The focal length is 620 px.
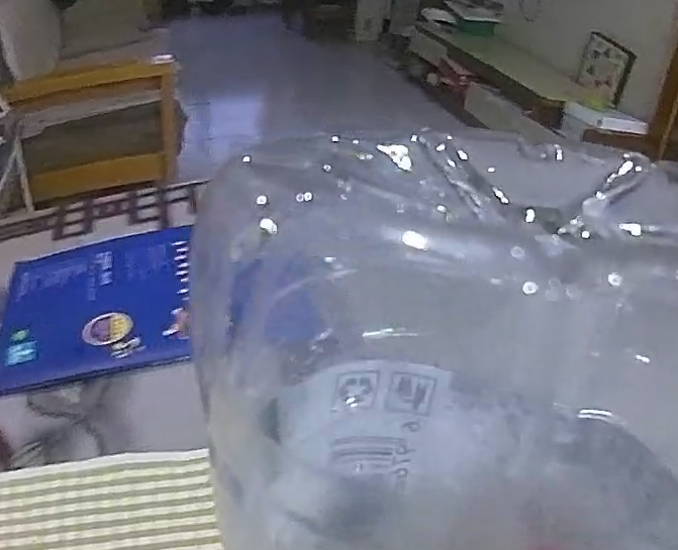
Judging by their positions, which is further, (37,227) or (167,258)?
(37,227)

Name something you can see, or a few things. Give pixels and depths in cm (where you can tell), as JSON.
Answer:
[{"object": "blue book", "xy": [87, 321], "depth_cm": 46.8}, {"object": "clear empty plastic bottle", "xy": [500, 452]}]

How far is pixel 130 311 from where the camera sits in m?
0.479

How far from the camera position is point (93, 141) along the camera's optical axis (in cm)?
195.5

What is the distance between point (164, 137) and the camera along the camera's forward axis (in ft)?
6.470

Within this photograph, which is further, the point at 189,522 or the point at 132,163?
the point at 132,163

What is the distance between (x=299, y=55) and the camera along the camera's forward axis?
13.874 feet

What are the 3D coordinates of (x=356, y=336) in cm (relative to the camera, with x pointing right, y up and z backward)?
(0.2, -0.6, -6.1)

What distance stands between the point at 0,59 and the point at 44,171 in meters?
0.433

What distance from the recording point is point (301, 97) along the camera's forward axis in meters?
3.370

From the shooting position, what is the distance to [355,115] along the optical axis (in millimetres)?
3168

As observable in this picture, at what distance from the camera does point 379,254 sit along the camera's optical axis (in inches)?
2.52

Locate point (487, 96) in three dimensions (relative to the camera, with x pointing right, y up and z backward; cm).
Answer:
(69.9, 91.2, -294.2)

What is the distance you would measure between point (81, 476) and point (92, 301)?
178 millimetres

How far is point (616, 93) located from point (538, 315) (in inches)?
114.30

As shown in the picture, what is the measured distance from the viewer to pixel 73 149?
6.370ft

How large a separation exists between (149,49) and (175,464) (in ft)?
9.671

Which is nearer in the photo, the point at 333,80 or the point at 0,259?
the point at 0,259
